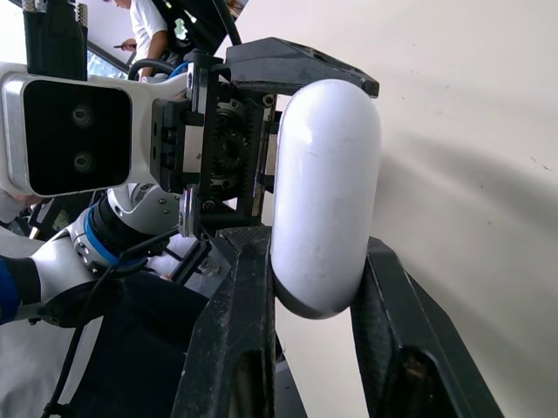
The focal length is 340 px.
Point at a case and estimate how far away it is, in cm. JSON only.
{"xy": [327, 192], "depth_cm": 6.5}
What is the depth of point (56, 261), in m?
0.29
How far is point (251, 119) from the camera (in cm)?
15.4
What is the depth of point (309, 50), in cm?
9.4
